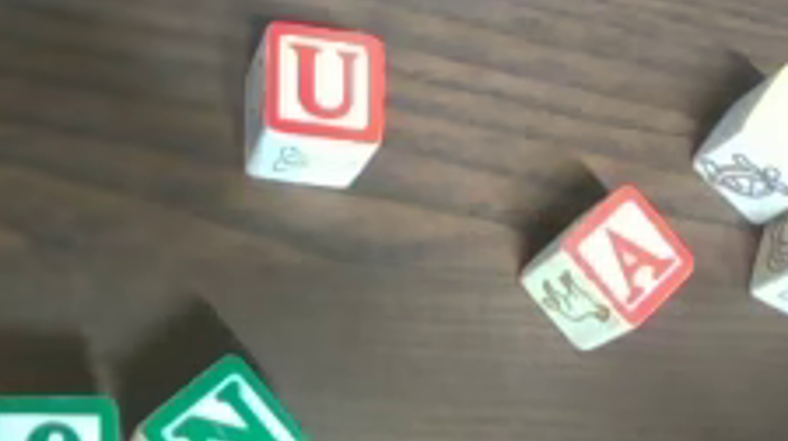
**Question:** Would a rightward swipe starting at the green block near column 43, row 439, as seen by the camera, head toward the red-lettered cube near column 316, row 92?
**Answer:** Yes.

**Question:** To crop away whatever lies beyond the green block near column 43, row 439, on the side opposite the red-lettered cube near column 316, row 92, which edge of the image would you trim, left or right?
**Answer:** Left.

